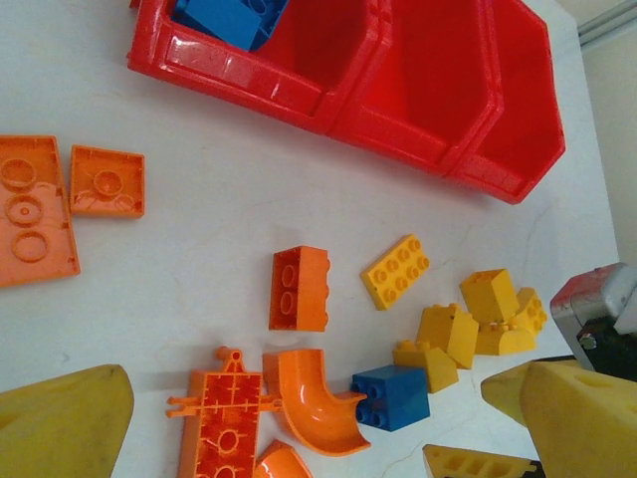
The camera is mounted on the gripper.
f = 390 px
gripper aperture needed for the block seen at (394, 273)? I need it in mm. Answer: approximately 32 mm
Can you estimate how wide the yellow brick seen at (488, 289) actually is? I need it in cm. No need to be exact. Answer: approximately 4 cm
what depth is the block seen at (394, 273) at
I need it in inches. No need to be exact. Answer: approximately 12 in
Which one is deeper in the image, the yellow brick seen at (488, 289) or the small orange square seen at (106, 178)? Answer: the yellow brick
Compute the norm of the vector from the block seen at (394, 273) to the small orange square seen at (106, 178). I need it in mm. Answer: approximately 200 mm
